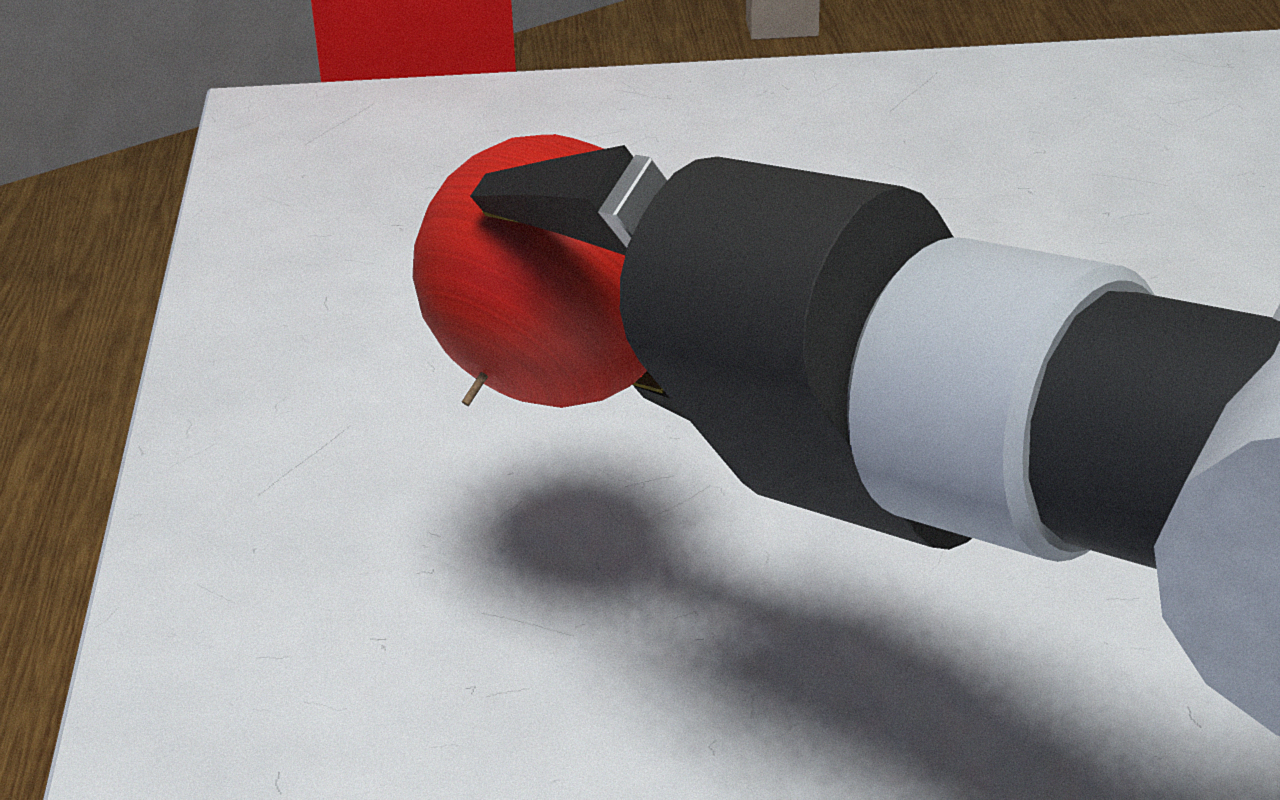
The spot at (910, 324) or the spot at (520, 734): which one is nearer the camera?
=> spot at (910, 324)
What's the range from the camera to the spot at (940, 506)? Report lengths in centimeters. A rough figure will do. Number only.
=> 47
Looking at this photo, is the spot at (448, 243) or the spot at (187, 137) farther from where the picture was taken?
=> spot at (187, 137)
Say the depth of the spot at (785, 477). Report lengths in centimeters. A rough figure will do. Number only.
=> 52
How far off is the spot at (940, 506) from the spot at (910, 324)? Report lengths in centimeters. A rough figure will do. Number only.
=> 4
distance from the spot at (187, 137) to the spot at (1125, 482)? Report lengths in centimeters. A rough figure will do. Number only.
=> 267
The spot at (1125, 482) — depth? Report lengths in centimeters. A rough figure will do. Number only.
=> 43
